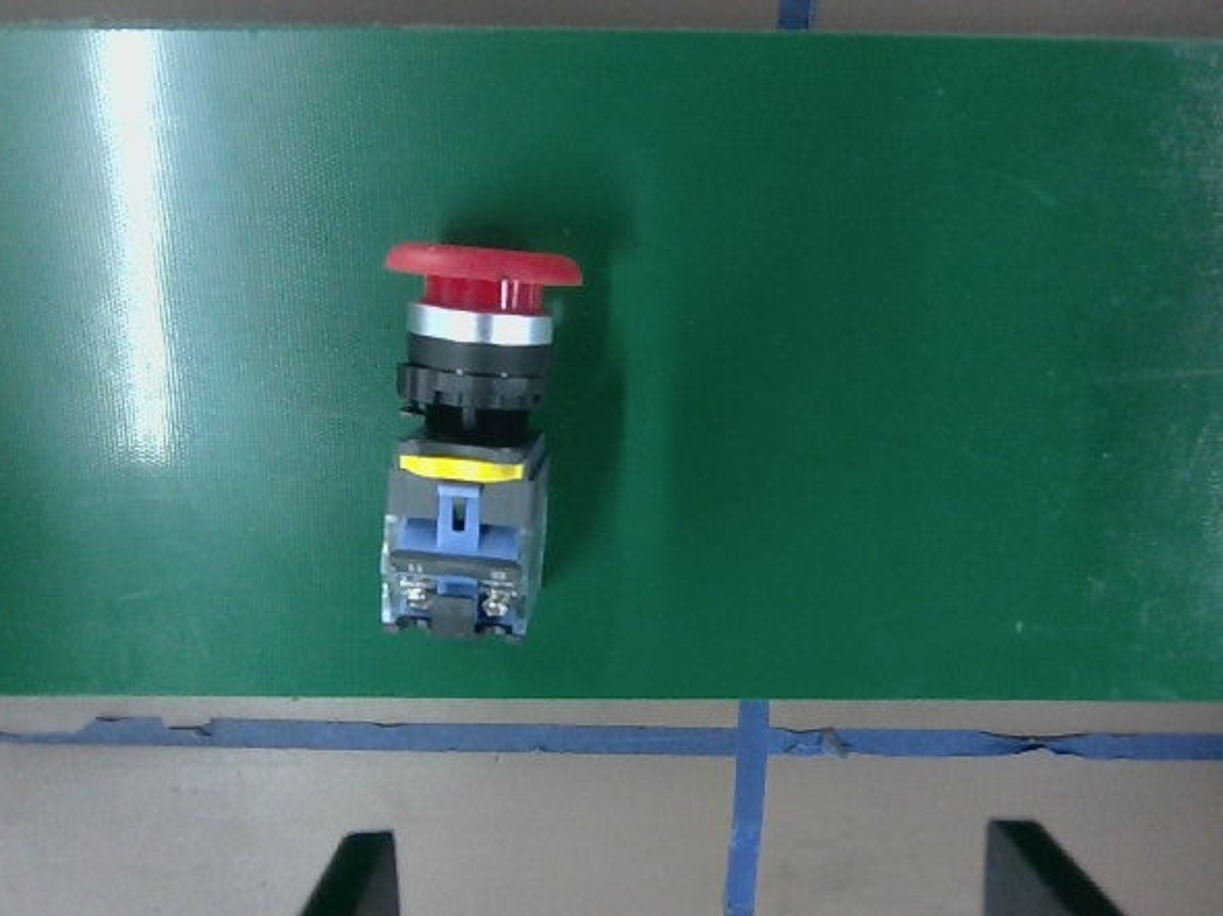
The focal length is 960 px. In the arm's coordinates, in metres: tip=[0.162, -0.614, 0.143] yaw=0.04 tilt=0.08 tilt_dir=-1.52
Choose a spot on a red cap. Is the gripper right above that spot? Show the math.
Red cap: at (469, 278)
Spot straight below the gripper: (665, 691)
Offset right in the picture ≈ -0.037 m
Offset up in the picture ≈ 0.096 m
Picture right, in the arm's axes = (cos(yaw), sin(yaw)) = (cos(0.04), sin(0.04)) = (0.999, 0.040)
Picture up, in the arm's axes = (-sin(yaw), cos(yaw)) = (-0.040, 0.999)
Move = offset right × picture right + offset up × picture up = -0.037 × (0.999, 0.040) + 0.096 × (-0.040, 0.999) = (-0.041, 0.094) m
Goal = tip + move = (0.162, -0.614) + (-0.041, 0.094) = (0.121, -0.520) m
Distance to move = √((-0.041)² + 0.094²) = 0.103 m
Lined up (within 0.02 m)? 0.103 ≥ 0.02, so no
